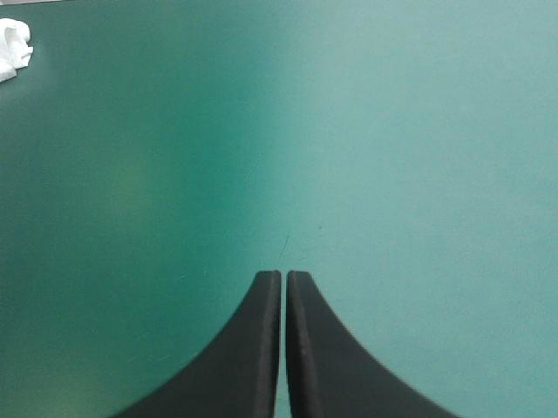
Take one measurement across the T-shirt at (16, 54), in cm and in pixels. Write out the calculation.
Actual size ≈ 8.3 cm
Edges: (16, 20), (16, 75)
Size in the image = 75 - 20 = 55 px
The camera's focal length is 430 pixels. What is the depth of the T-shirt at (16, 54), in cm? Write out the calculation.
Depth = focal length * actual size / size in the image = 430 * 8.3 / 55 = 64.9 cm
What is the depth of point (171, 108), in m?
0.555
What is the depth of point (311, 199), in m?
0.460
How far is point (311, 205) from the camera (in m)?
0.457
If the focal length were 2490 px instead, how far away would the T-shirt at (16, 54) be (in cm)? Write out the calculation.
Depth = focal length * actual size / size in the image = 2490 * 8.3 / 55 = 375.8 cm
